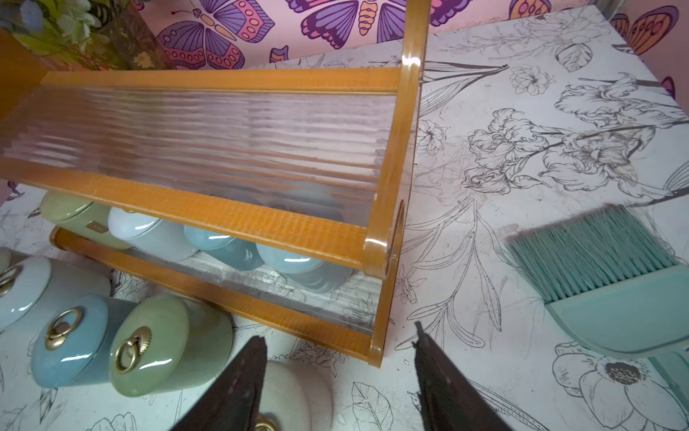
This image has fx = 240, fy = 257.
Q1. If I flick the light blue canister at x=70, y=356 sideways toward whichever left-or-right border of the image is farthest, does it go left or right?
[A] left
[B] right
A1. [B]

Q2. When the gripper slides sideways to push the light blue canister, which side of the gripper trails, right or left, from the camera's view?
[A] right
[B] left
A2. [A]

